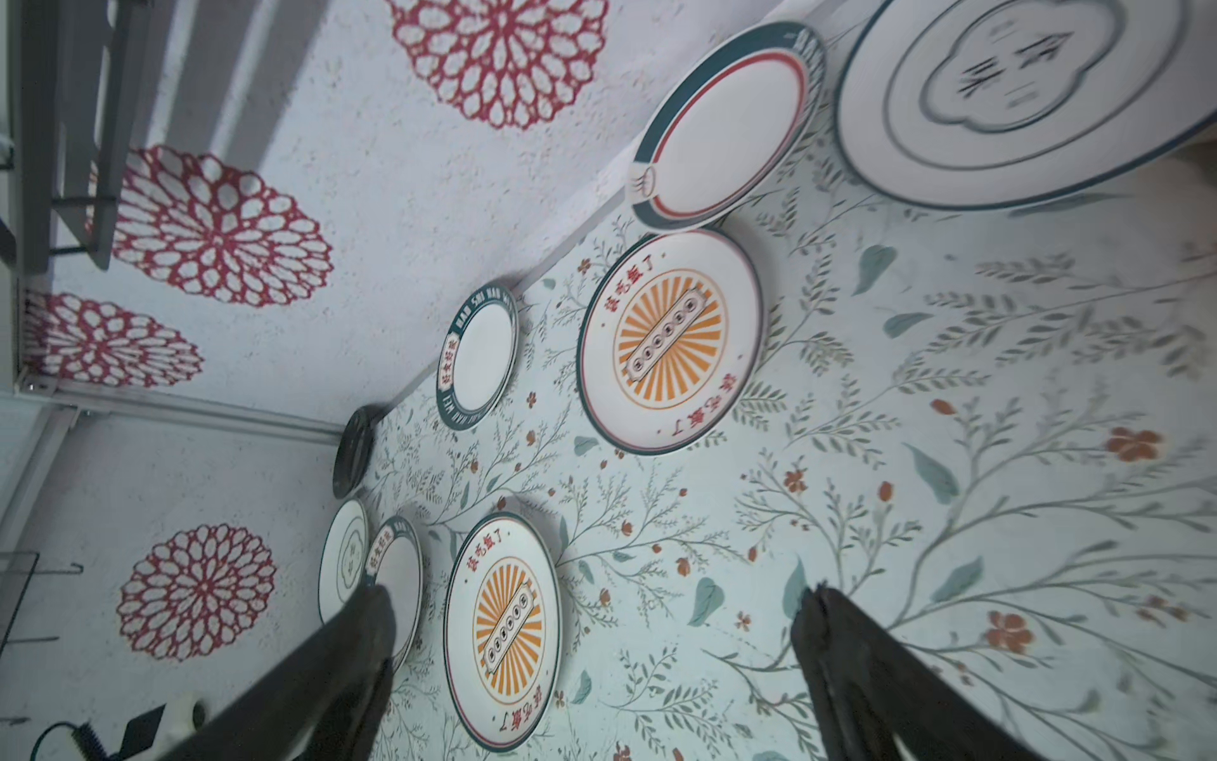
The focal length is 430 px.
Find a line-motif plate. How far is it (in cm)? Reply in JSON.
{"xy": [669, 337], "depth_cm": 35.2}
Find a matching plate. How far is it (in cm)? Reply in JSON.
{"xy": [733, 117], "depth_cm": 36.3}
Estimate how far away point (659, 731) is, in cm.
28.2
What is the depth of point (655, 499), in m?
0.330
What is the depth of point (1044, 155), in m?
0.216
